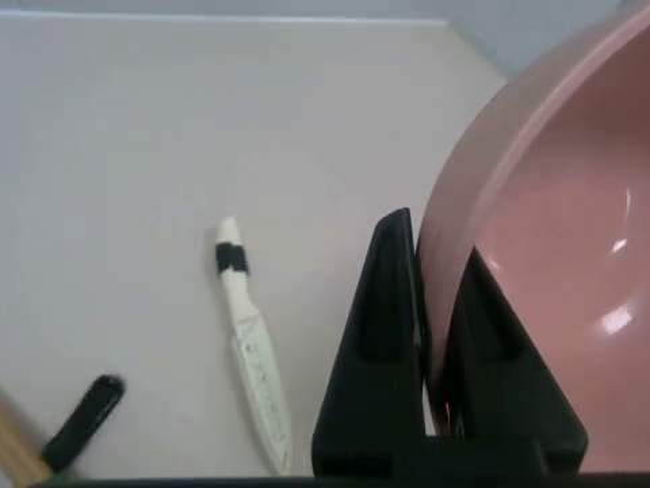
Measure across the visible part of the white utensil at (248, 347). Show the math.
Physical span ≈ 2.6 cm
Edge pixels: (233, 352), (271, 342)
Apparent span = sqrt((271 - 233)^2 + (352 - 342)^2) = 39 px
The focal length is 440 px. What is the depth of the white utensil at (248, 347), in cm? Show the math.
Distance = focal length * physical span / apparent span = 440 * 2.6 / 39 = 29.3 cm
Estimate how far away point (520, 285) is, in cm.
14.8
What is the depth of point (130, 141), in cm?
39.0
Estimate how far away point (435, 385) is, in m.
0.08
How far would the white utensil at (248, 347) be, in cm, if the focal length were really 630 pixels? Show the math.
Distance = focal length * physical span / apparent span = 630 * 2.6 / 39 = 42.0 cm
